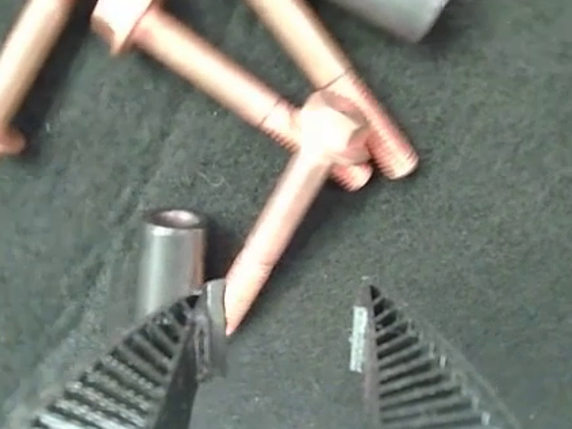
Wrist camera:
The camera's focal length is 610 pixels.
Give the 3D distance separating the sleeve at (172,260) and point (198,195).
approximately 1.8 centimeters
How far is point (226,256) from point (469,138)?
approximately 7.1 centimeters
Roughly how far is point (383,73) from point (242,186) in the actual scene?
approximately 4.6 centimeters
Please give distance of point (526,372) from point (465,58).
approximately 9.4 centimeters
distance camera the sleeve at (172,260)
approximately 15.6 centimeters
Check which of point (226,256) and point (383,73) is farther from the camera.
point (226,256)
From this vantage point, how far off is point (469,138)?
approximately 14.9 centimeters
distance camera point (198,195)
approximately 16.0 centimeters
